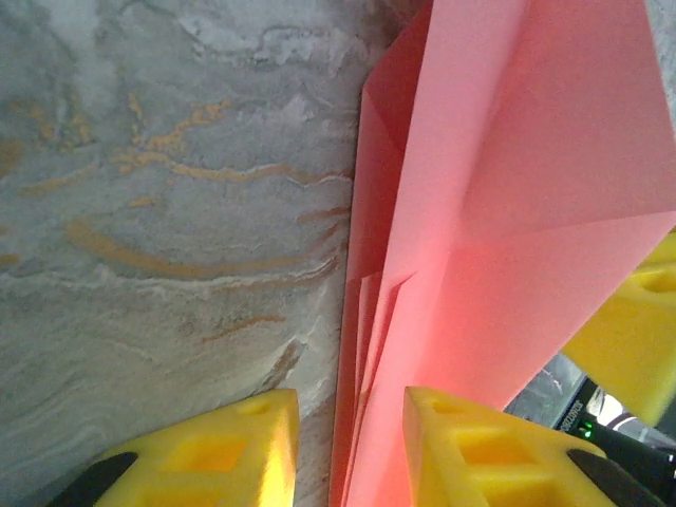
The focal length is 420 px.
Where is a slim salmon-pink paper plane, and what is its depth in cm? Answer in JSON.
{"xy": [514, 180], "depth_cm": 10.7}
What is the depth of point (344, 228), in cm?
9.3
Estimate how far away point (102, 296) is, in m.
0.06
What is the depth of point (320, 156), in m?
0.08
